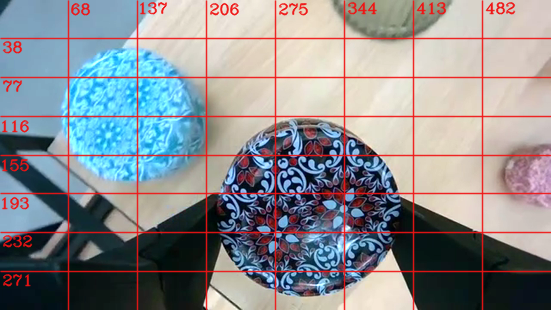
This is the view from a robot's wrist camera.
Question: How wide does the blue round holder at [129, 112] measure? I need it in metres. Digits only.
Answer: 0.06

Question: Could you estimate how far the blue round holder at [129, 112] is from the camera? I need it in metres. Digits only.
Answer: 0.12

